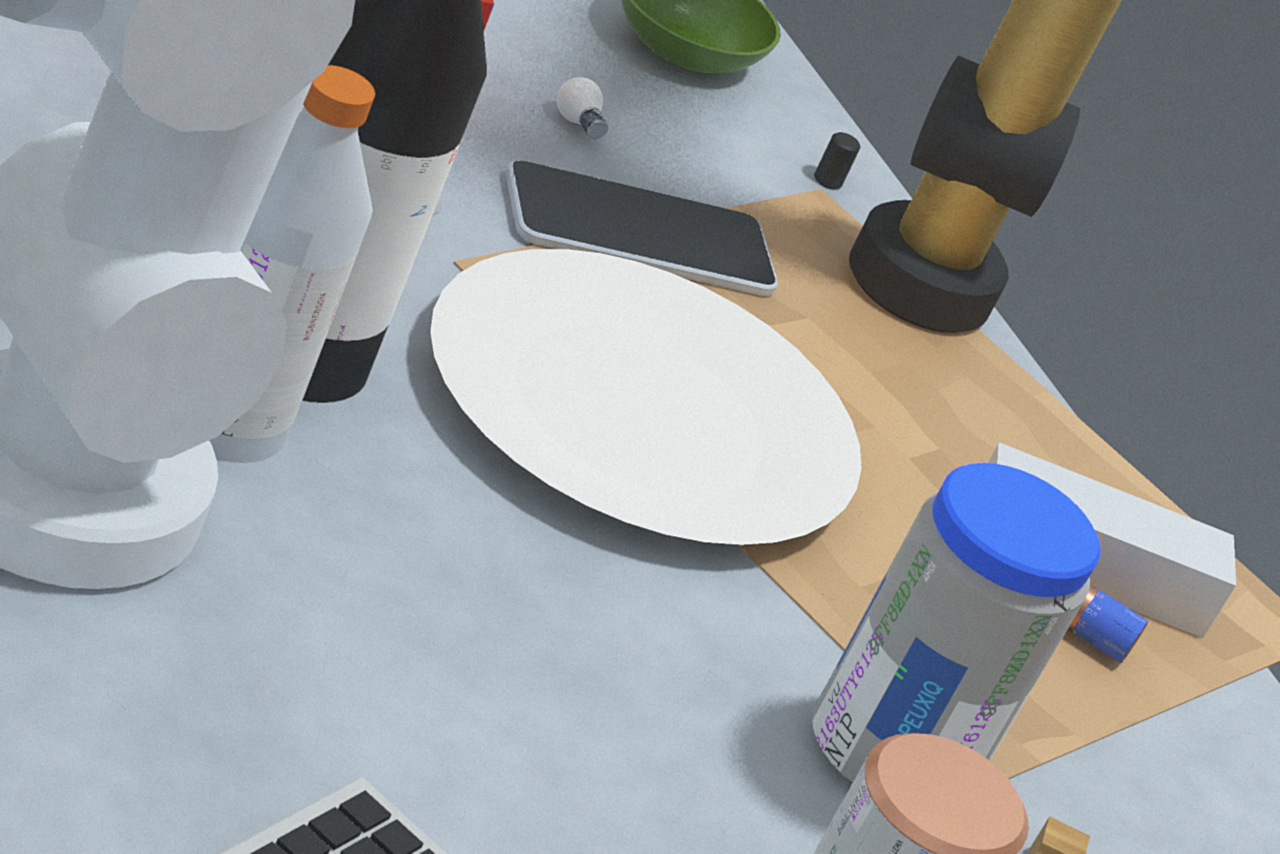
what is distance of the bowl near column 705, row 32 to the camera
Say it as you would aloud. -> One hundred ninety-six centimetres
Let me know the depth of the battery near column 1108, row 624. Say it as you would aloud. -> One hundred fifty-six centimetres
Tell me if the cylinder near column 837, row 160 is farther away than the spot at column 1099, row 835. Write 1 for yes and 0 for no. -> 1
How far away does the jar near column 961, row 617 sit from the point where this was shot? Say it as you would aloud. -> One hundred thirty-five centimetres
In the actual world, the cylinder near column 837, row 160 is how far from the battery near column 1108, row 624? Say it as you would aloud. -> Forty-one centimetres
